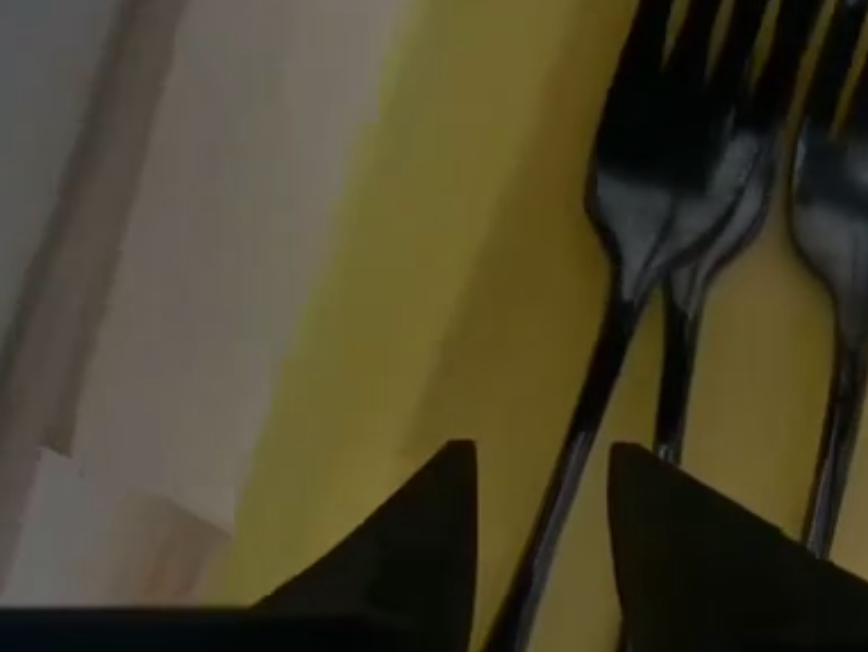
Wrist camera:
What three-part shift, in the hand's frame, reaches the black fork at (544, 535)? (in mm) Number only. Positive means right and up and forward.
(-1, -24, 23)
